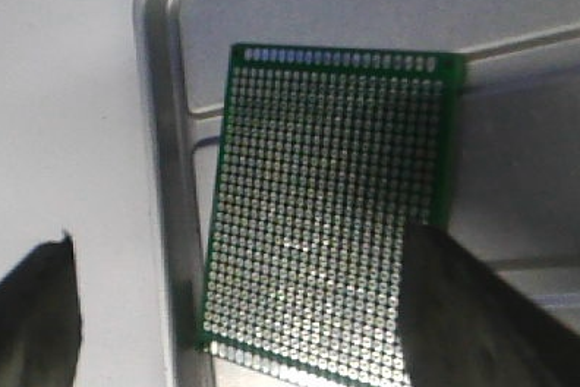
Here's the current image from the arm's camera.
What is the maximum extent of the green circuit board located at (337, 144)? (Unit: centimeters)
Approximately 7.9 cm.
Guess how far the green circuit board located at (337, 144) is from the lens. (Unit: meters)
Roughly 0.170 m.
